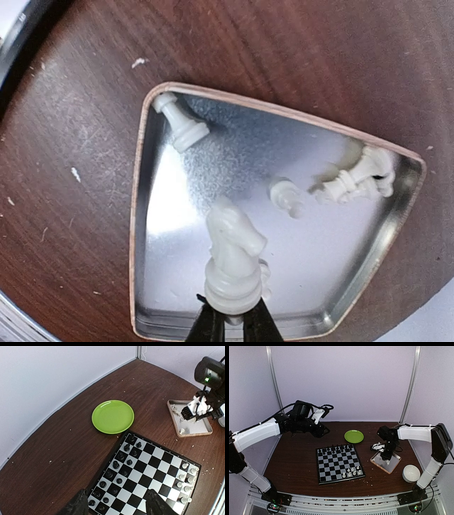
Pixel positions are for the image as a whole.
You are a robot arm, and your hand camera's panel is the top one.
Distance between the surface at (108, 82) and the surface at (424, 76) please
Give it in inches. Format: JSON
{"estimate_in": 7.5}

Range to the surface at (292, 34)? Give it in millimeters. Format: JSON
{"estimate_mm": 103}

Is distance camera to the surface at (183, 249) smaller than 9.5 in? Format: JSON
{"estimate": true}

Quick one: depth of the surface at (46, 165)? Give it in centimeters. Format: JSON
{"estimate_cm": 10.9}

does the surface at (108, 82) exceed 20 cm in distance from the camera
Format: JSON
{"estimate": false}

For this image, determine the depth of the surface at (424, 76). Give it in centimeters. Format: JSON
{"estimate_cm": 11.6}

